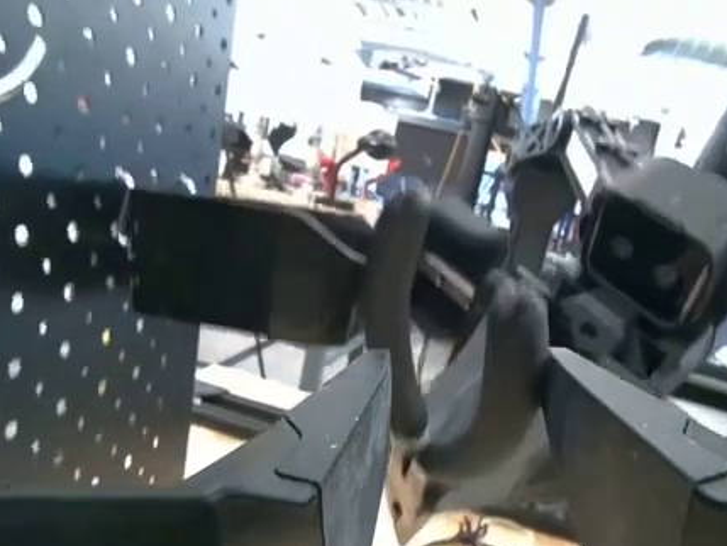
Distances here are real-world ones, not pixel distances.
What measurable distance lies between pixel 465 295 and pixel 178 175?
0.185 m

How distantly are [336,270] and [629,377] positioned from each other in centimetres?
12.3

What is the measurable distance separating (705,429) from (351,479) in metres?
0.047

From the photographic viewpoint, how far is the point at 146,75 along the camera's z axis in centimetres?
28.4

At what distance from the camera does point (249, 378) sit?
2.782 feet

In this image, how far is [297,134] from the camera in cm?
228.5

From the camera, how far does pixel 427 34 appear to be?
13.619 feet

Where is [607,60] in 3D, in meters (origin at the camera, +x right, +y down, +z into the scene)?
(1.837, -1.603, 3.974)

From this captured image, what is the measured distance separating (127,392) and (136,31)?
7.36 inches

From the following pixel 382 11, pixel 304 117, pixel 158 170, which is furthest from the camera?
pixel 382 11

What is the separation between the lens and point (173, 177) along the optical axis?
32.2 cm

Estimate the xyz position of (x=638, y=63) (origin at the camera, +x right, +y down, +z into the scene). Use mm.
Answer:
(2041, -1560, 3899)

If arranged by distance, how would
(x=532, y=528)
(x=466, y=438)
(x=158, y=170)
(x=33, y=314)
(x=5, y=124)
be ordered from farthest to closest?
(x=532, y=528) → (x=158, y=170) → (x=33, y=314) → (x=5, y=124) → (x=466, y=438)

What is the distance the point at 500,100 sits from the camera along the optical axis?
123.3 centimetres

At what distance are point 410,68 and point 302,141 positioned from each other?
2.294 metres

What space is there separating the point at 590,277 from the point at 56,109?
0.732 feet

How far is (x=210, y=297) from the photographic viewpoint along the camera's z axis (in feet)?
0.786

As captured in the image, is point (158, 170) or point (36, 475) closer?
point (36, 475)

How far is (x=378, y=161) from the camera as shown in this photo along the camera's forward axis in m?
2.290

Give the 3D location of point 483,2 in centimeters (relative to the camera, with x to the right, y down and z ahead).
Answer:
(88.8, -198.4, 397.7)

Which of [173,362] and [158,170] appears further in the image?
[173,362]

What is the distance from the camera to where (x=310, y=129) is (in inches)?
88.75

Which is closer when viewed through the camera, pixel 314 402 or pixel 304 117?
pixel 314 402
